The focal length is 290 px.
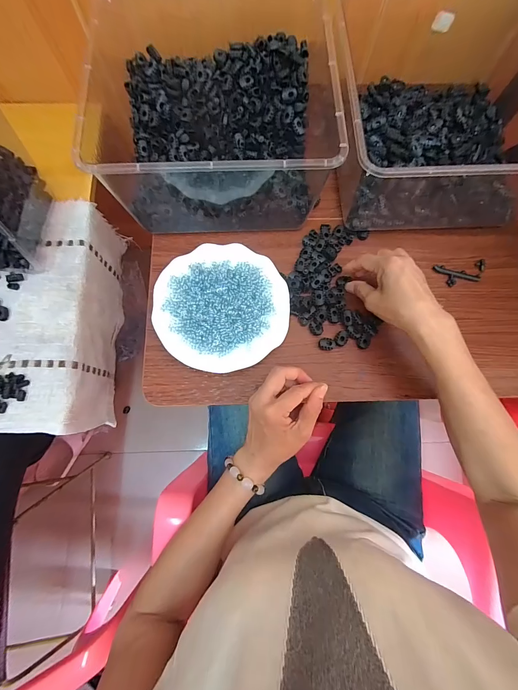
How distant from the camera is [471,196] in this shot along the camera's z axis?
1.379 ft

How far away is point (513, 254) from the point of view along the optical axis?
436 millimetres

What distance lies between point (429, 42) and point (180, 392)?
0.662 meters

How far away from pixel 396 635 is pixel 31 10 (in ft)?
2.671

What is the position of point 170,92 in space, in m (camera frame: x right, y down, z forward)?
(-0.129, -0.369, 0.419)

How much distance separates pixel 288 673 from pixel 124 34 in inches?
29.34

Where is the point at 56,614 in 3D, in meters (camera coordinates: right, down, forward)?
(-0.541, 0.722, 0.770)

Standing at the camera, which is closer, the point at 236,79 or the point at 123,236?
the point at 236,79

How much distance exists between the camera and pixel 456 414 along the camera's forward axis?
328 mm

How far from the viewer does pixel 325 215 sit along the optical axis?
45.7 centimetres

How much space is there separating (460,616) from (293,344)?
302mm

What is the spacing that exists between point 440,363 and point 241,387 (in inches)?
9.72

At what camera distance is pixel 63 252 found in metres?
0.462

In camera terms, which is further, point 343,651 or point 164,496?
point 164,496

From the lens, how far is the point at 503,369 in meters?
0.412

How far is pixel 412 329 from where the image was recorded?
0.338 meters

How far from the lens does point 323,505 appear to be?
15.25 inches

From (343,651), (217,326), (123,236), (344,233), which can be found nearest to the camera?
(343,651)

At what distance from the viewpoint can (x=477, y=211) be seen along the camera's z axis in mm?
426

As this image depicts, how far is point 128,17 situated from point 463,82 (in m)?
0.537

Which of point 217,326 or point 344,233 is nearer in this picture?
point 217,326

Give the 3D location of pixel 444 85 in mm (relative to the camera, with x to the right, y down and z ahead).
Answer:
(312, -436, 483)

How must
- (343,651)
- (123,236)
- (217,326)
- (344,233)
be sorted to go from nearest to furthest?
(343,651), (217,326), (344,233), (123,236)
